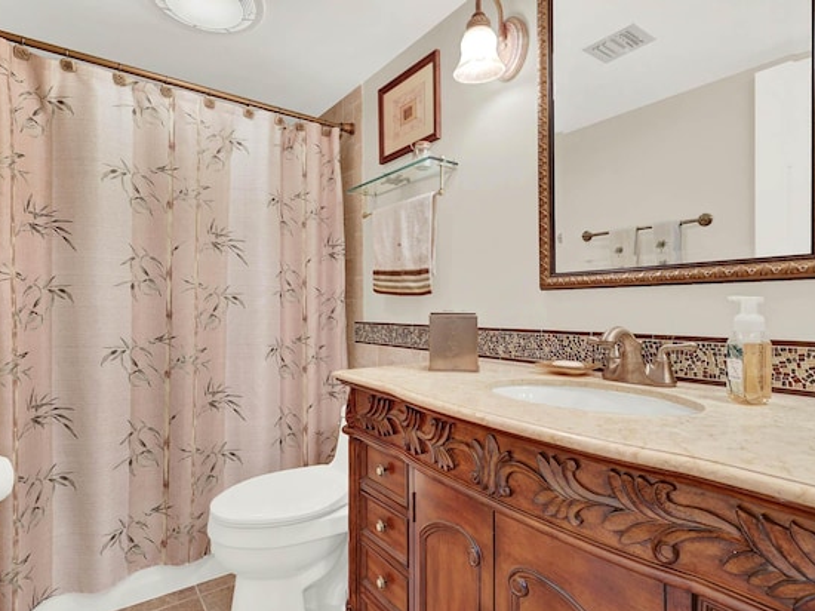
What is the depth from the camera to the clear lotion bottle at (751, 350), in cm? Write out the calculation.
Edge pixels: (749, 296), (749, 405)
Actual span across the view ≈ 20.0 cm
Span in the image = 405 − 296 = 109 px
Focal length ≈ 410 px
Distance = focal length × actual span / span in the image = 410 × 20.0 / 109 = 75.2 cm
